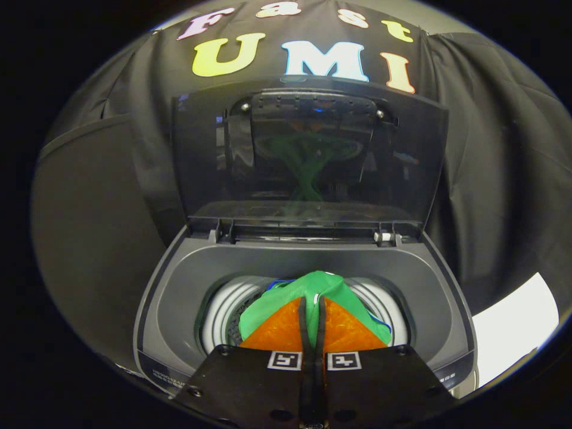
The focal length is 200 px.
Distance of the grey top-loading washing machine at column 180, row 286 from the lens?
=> I'd say 7.9 in.
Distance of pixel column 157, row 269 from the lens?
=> I'd say 7.4 in.
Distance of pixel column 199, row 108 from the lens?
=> I'd say 6.9 in.
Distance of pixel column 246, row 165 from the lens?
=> I'd say 8.4 in.
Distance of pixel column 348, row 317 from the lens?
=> I'd say 3.9 in.
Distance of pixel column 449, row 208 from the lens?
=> I'd say 23.8 in.
